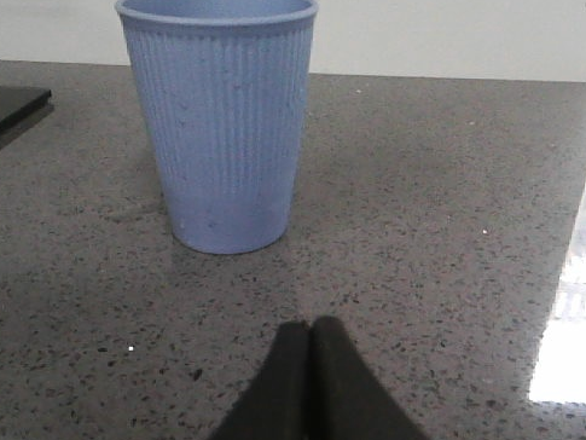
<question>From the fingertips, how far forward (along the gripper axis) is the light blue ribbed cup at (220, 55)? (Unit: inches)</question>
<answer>approximately 4.9 inches</answer>
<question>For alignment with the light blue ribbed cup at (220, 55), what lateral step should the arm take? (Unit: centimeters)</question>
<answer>left 3.3 centimeters</answer>
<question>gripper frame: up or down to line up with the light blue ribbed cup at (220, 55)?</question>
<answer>up</answer>
